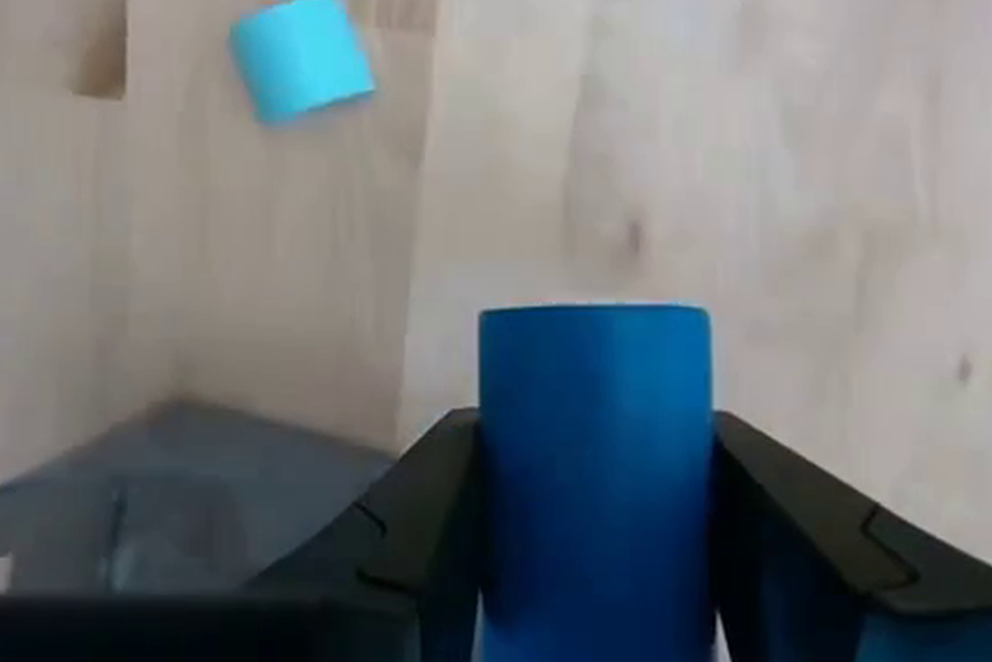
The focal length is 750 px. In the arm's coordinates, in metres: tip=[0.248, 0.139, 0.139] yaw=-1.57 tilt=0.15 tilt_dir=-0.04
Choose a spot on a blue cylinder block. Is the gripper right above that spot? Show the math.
Blue cylinder block: pixel (593, 498)
Where the gripper would land: (593, 439)
Offset right in the picture ≈ -0.002 m
Offset up in the picture ≈ 0.003 m
Picture right, in the arm's axes = (cos(yaw), sin(yaw)) = (cos(-1.57), sin(-1.57)) = (0.001, -1.000)
Picture up, in the arm's axes = (-sin(yaw), cos(yaw)) = (1.000, 0.001)
Move = offset right × picture right + offset up × picture up = -0.002 × (0.001, -1.000) + 0.003 × (1.000, 0.001) = (0.003, 0.002) m
Target = tip + move = (0.248, 0.139) + (0.003, 0.002) = (0.251, 0.141) m
Distance to move = √(0.003² + 0.002²) = 0.004 m
Lined up (within 0.02 m)? 0.004 < 0.02, so yes
